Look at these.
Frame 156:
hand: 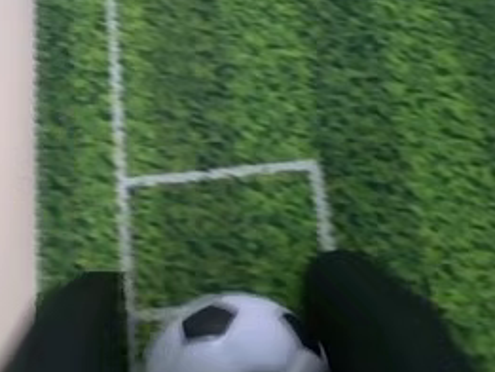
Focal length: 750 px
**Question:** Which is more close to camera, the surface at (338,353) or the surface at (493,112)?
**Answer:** the surface at (338,353)

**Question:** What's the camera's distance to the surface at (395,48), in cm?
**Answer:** 12.7 centimetres

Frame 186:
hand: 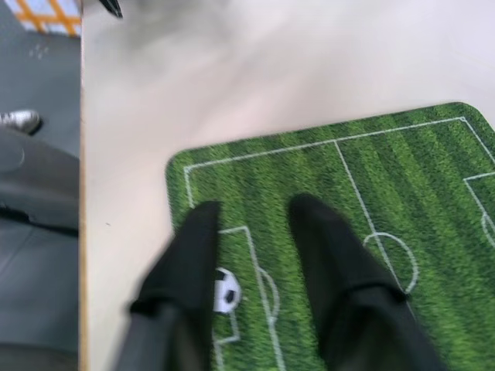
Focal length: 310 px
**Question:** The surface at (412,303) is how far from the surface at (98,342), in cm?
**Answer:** 16.4 centimetres

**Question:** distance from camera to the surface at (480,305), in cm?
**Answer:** 16.2 centimetres

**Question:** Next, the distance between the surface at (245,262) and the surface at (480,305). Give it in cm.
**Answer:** 12.8 centimetres

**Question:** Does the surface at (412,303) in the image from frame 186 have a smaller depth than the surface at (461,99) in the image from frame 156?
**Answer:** no

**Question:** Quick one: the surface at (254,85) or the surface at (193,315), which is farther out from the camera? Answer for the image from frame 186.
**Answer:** the surface at (254,85)

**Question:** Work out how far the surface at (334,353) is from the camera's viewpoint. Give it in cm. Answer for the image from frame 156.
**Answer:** 8.4 centimetres

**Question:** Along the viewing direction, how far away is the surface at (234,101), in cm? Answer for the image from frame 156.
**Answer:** 12.3 centimetres

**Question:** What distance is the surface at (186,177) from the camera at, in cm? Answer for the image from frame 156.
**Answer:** 11.6 centimetres

